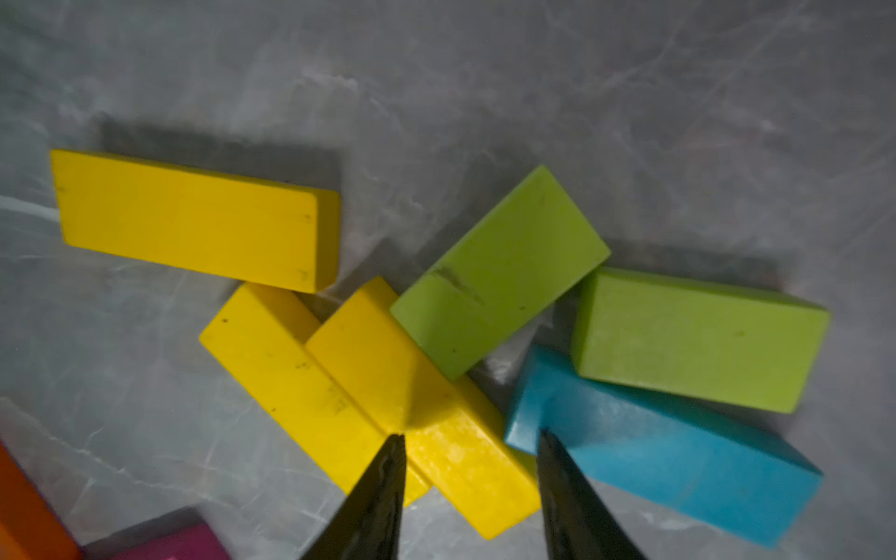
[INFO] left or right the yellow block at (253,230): left
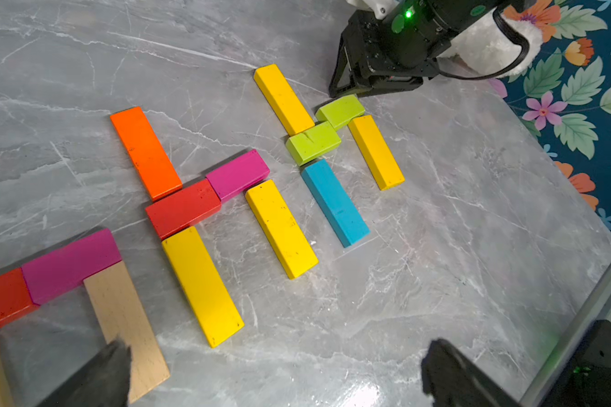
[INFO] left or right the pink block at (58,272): left
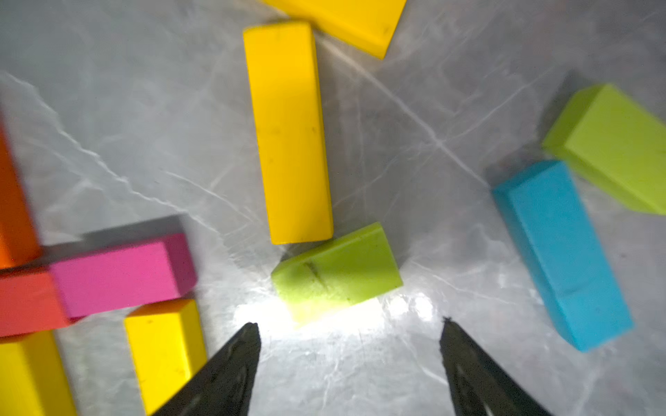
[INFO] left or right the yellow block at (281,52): left
